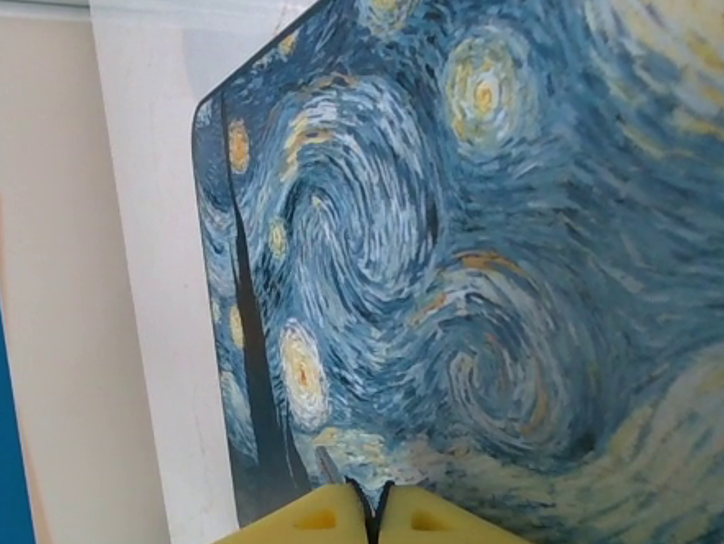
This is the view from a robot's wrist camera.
Which lies at a shorter distance from the camera: point [146, 299] or point [444, 525]? Answer in JSON.
Answer: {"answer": "point [444, 525]"}
which is nearer, point [385, 135] or point [251, 135]
Answer in JSON.
Answer: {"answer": "point [385, 135]"}
Depth estimate for point [130, 418], please. (in meters) Answer in JSON.
Answer: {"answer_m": 0.762}
For the log: distance between point [326, 236] and point [251, 135]? (in meters) Answer in JSON.
Answer: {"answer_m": 0.046}
